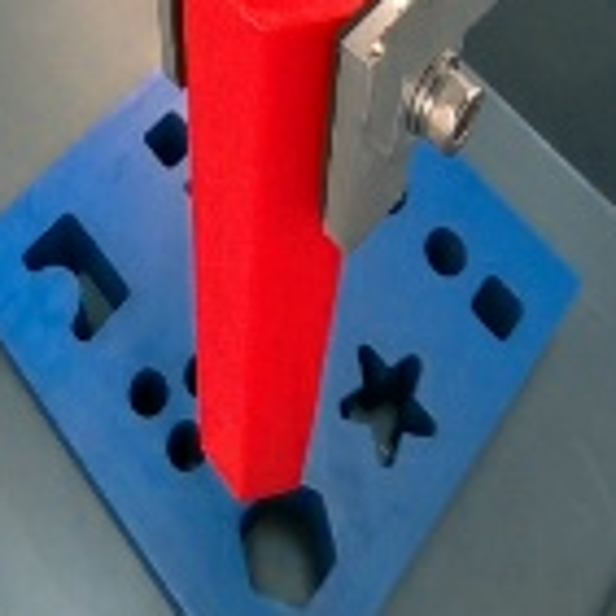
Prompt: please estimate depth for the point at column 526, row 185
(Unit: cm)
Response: About 44.5 centimeters from the camera.

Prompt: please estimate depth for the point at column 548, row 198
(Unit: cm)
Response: About 44.5 centimeters from the camera.

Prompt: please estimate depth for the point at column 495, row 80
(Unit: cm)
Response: About 46.5 centimeters from the camera.

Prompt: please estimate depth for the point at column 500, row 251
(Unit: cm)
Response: About 36.7 centimeters from the camera.

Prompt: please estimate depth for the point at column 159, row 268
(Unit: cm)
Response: About 33.6 centimeters from the camera.

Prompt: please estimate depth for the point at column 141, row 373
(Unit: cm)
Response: About 31.9 centimeters from the camera.

